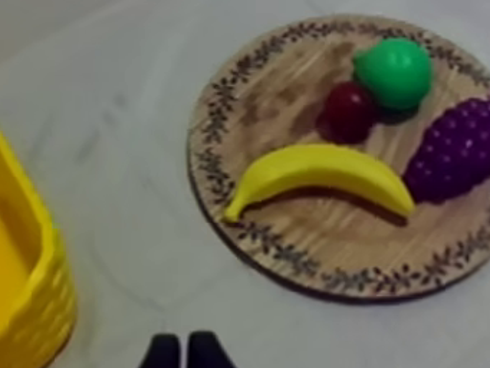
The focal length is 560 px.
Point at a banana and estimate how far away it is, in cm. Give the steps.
Position in the image: (308, 166)
Edges: (239, 184), (400, 179)
Size in the image = sqrt((400 - 239)^2 + (184 - 179)^2) = 161 px
Actual size ≈ 13.3 cm
Depth = focal length * actual size / size in the image = 560 * 13.3 / 161 = 46.3 cm
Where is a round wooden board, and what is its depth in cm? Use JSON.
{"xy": [322, 243], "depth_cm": 43.5}
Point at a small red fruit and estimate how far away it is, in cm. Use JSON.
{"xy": [348, 117], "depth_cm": 45.4}
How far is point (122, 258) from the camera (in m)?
0.481
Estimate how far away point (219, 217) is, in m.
0.464
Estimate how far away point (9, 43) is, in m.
0.637
